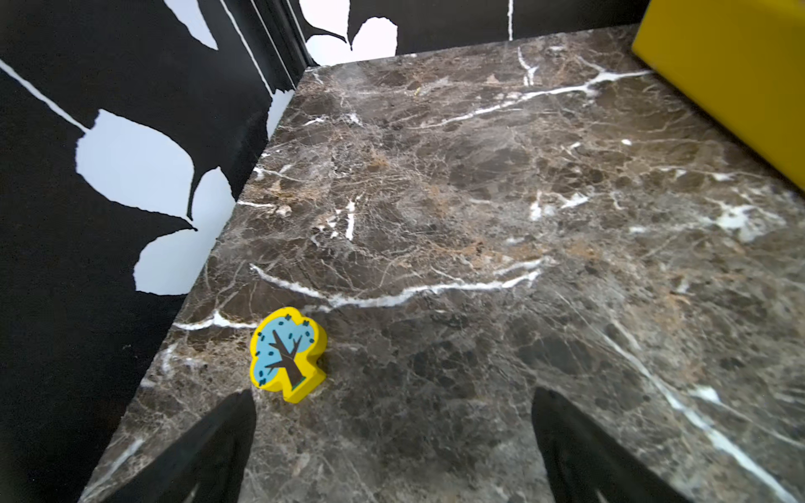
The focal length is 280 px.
Question: What is the distance between the camera and the small tree-shaped token at (289, 339)?
Answer: 184 millimeters

Question: What lateral offset separates the small tree-shaped token at (289, 339) from the gripper's fingertips?
Answer: 69 millimeters to the left

